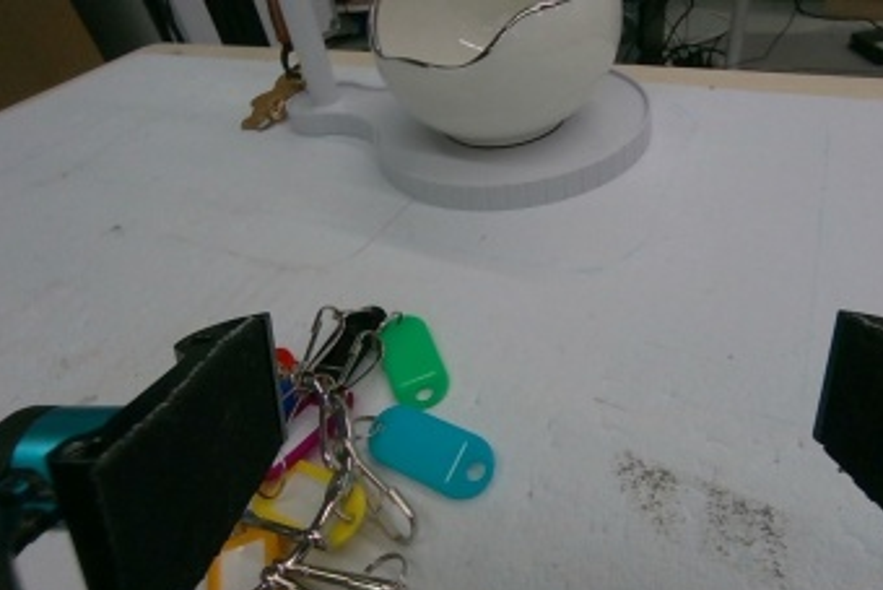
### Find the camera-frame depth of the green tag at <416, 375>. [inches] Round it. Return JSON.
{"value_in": 8}

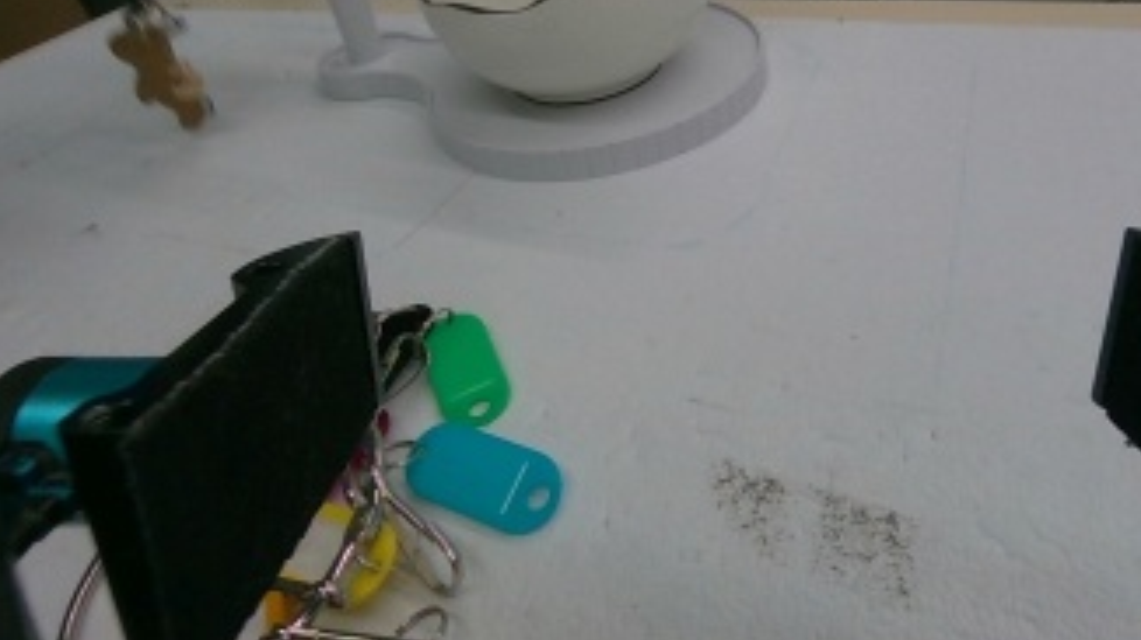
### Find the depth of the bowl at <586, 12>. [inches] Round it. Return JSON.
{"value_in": 12}

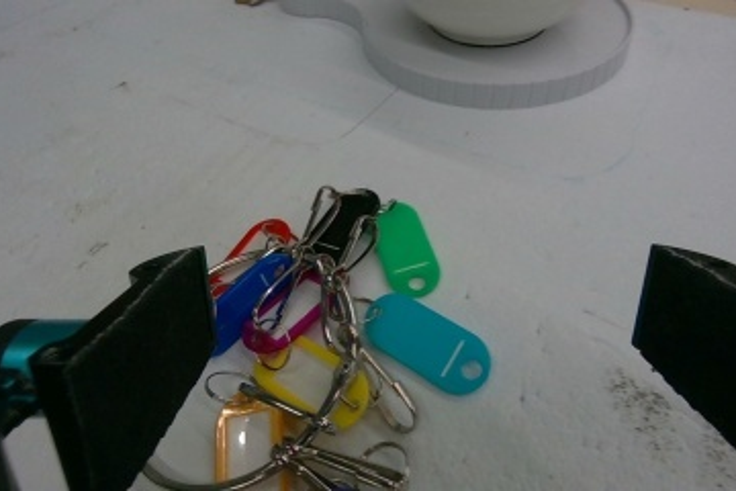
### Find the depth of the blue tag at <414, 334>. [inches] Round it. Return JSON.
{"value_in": 6}

